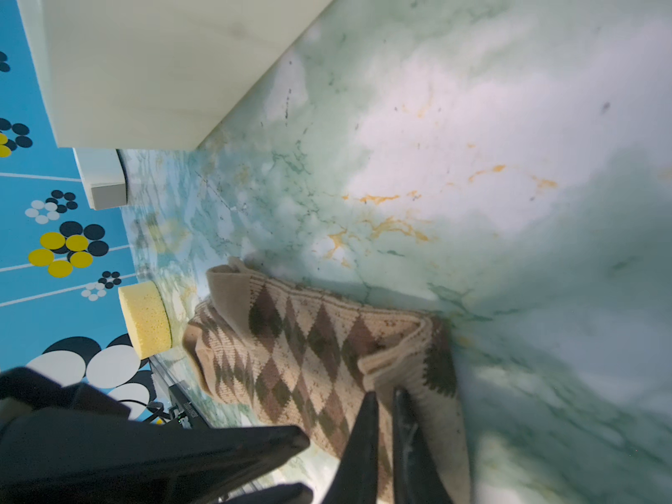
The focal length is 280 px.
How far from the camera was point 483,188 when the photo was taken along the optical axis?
0.237ft

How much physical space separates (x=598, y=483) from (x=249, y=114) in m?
0.197

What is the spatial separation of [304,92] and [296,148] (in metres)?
0.023

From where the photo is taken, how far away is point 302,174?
135 millimetres

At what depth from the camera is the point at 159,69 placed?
0.126 meters

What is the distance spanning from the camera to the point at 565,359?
6.5 cm

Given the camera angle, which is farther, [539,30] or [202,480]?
[202,480]

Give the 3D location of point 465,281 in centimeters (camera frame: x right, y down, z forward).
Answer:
(4.0, 0.8, 8.2)

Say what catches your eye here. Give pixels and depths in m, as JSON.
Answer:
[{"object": "yellow sponge", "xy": [143, 320], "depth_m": 0.434}]

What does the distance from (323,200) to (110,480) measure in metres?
0.106

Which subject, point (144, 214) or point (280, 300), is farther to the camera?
point (144, 214)

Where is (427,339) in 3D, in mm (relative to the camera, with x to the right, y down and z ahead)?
(29, 26, 86)

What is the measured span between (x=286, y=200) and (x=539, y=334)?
122mm

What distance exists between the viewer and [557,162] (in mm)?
58

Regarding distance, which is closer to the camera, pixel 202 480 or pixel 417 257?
pixel 417 257

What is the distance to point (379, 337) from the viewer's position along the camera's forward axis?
107mm

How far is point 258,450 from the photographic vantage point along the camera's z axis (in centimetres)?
10.1

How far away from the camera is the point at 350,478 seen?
2.40 inches
